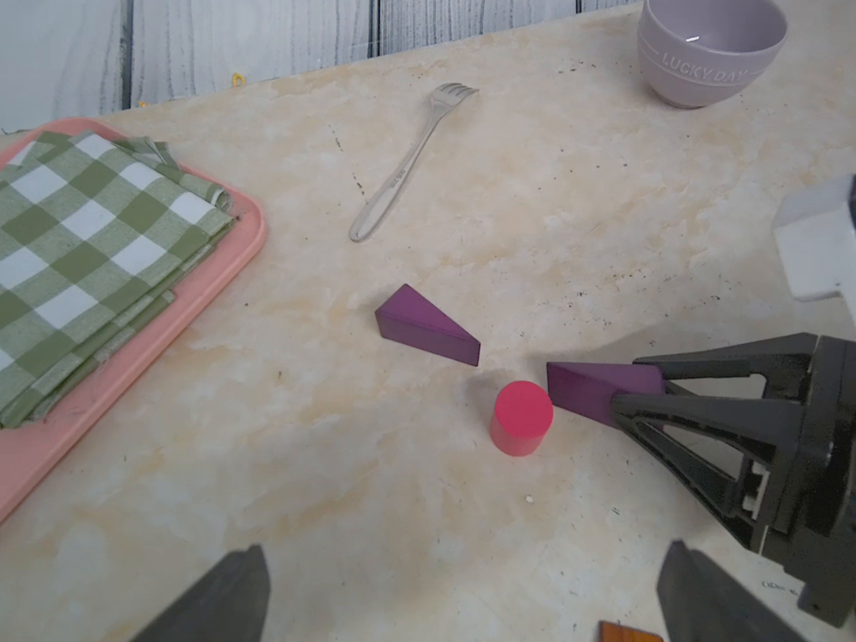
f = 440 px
[request] how far the metal fork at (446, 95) from gripper fingers
a) 681 mm
b) 184 mm
c) 354 mm
[reply] c)
